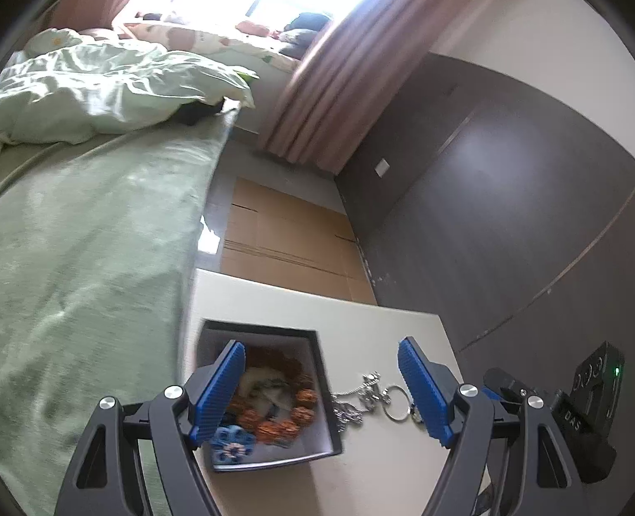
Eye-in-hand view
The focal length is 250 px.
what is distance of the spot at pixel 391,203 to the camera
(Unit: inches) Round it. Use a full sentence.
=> The camera sees the spot at pixel 391,203 at a depth of 47 inches.
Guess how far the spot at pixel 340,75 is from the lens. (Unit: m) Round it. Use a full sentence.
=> The spot at pixel 340,75 sits 1.14 metres from the camera.
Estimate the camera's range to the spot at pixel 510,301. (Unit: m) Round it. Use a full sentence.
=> The spot at pixel 510,301 lies at roughly 0.60 metres from the camera.
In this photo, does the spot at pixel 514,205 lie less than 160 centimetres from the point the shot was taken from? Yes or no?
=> yes
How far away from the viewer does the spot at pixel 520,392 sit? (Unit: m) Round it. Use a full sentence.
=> The spot at pixel 520,392 sits 0.12 metres from the camera.
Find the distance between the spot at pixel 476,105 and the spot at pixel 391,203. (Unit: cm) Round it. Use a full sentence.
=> The spot at pixel 476,105 and the spot at pixel 391,203 sit about 66 centimetres from each other.
